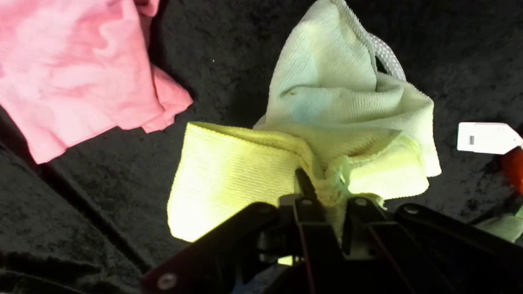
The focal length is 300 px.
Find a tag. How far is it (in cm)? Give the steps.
Pixel: (491, 138)
Endpoints: (489, 153), (491, 122)
Size in the image = sqrt((491 - 489)^2 + (153 - 122)^2) = 31 px
Physical size ≈ 3.3 cm
Distance from the camera = focal length * physical size / size in the image = 300 * 3.3 / 31 = 31.9 cm
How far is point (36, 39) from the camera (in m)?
0.25
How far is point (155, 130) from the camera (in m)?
0.34
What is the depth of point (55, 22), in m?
0.23
